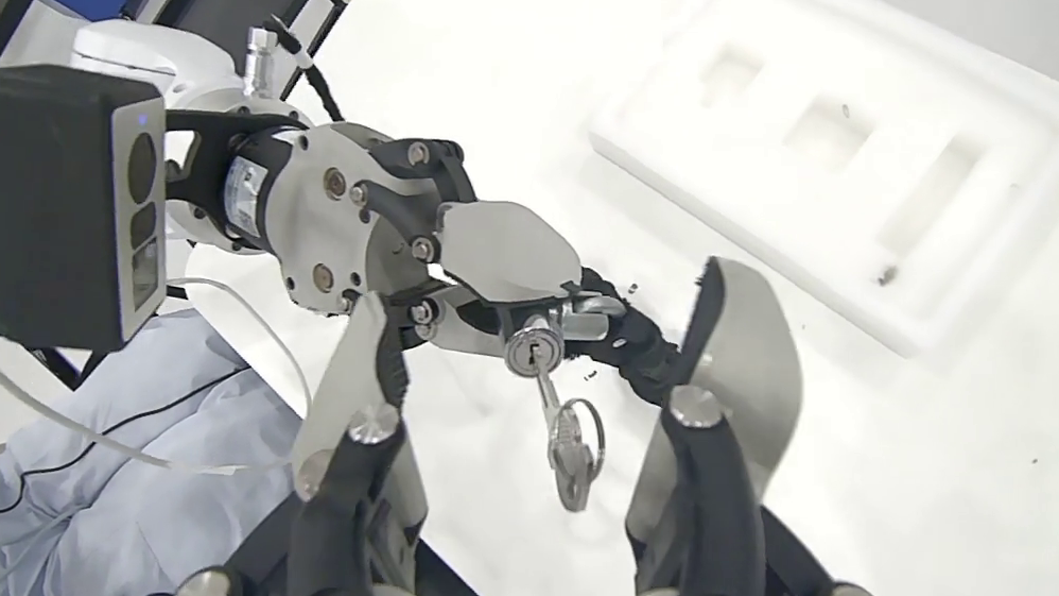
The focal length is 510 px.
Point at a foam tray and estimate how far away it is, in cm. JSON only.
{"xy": [835, 243], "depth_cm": 36.3}
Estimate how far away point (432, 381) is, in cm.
47.8
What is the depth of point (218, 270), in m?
0.59
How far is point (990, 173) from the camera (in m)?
0.34
